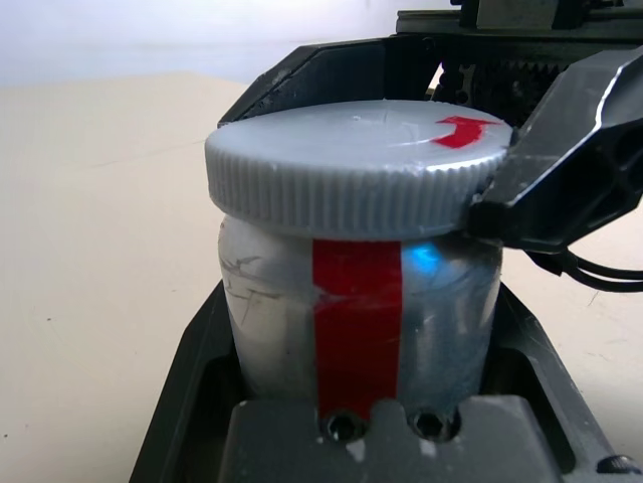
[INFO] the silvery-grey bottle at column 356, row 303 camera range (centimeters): 6.5
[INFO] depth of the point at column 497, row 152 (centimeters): 6.5
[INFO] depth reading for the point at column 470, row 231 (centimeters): 6.4
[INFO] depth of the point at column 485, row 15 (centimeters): 13.1
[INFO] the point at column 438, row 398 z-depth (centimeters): 7.5
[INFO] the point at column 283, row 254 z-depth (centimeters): 6.6
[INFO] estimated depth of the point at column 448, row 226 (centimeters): 6.3
